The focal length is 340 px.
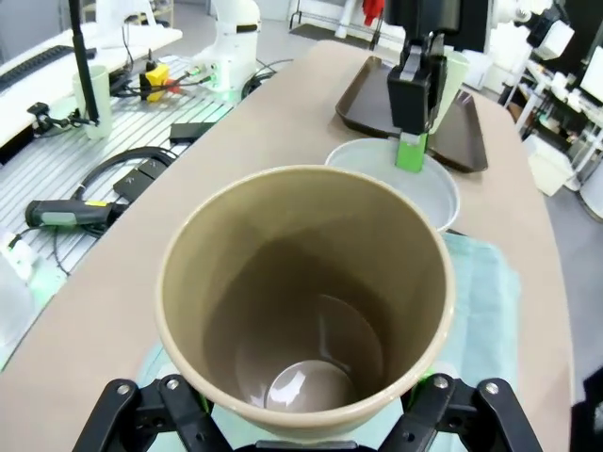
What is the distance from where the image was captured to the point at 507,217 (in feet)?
1.60

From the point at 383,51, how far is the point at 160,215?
13.031 feet

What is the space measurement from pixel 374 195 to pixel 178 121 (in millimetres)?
751

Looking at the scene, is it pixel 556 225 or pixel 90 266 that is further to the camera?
pixel 556 225

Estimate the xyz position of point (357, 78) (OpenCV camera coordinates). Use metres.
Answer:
(0.108, -0.324, 0.654)

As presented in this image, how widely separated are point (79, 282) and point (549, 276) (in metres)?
0.61

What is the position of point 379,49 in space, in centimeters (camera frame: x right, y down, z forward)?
(87.5, -219.9, 358.0)

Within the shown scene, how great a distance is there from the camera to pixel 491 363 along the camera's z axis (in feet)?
0.94

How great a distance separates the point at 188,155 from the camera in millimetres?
450

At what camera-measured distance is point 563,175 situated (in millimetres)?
2065

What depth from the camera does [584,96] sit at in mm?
2190

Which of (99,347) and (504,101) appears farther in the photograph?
(504,101)

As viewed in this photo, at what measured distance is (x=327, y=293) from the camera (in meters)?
0.17

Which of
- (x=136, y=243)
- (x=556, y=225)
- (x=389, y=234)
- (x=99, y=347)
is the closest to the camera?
(x=389, y=234)

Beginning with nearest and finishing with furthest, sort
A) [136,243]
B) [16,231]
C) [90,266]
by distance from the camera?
[90,266], [136,243], [16,231]

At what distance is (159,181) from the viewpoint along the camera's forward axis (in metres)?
0.41

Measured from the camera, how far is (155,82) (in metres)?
0.75

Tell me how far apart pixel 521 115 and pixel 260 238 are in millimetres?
3177

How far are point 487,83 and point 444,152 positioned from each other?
388.4 centimetres

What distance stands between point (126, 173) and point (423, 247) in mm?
624

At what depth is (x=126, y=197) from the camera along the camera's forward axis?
0.56 meters

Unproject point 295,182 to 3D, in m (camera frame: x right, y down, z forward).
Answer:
(-0.004, -0.020, 0.126)

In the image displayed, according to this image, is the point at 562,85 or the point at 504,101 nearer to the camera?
the point at 562,85
